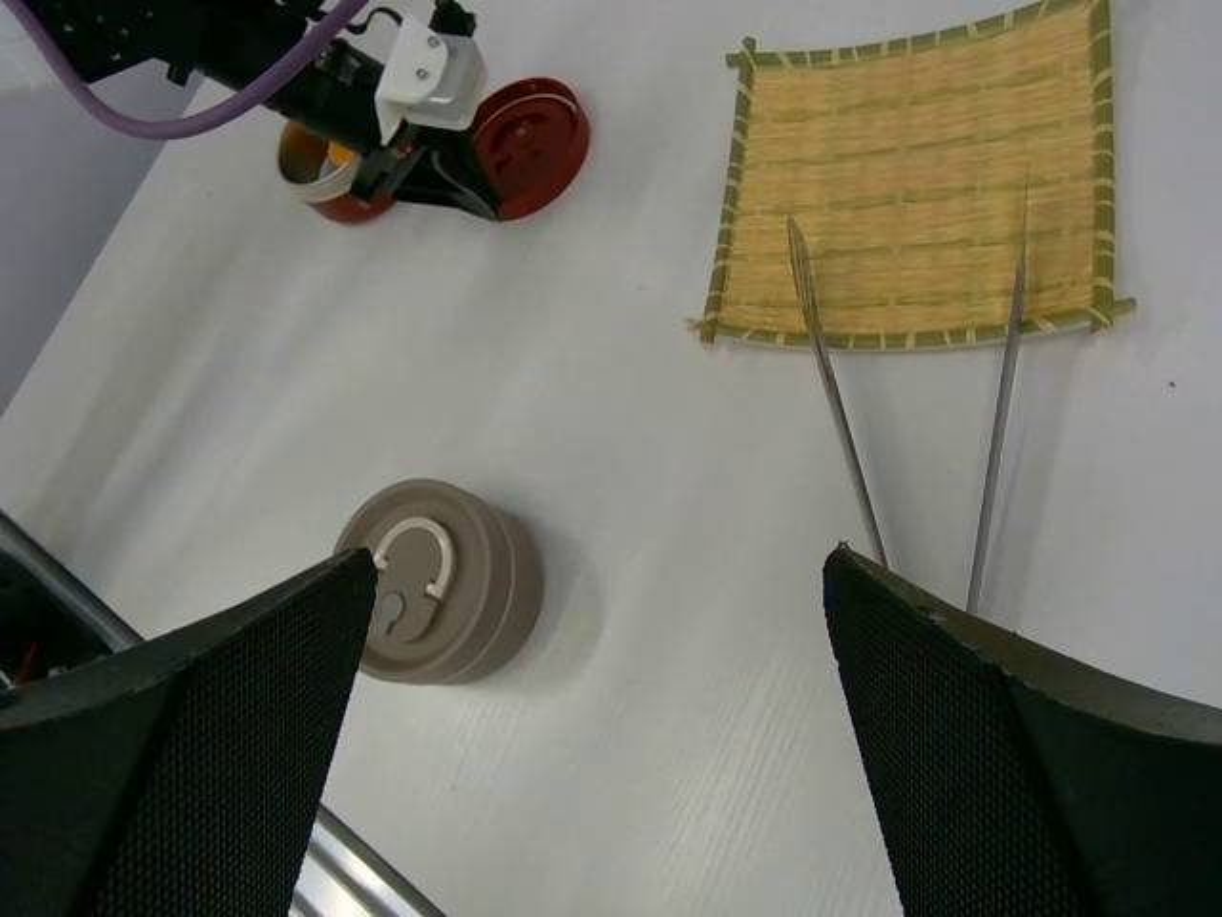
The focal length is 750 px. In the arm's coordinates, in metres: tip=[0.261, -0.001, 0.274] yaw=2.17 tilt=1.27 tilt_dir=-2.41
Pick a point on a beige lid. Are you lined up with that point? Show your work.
Beige lid: pixel (461, 572)
Going straight down, the gripper lands at: (801, 680)
Offset right in the picture ≈ -0.172 m
Offset up in the picture ≈ 0.060 m
Picture right, in the arm's axes = (cos(yaw), sin(yaw)) = (cos(2.17), sin(2.17)) = (-0.564, 0.826)
Picture up, in the arm's axes = (-sin(yaw), cos(yaw)) = (-0.826, -0.564)
Move = offset right × picture right + offset up × picture up = -0.172 × (-0.564, 0.826) + 0.060 × (-0.826, -0.564) = (0.047, -0.176) m
Target = tip + move = (0.261, -0.001) + (0.047, -0.176) = (0.308, -0.177) m
Length of the move = √(0.047² + (-0.176)²) = 0.182 m
Lined up (within 0.02 m)? 0.182 ≥ 0.02, so no
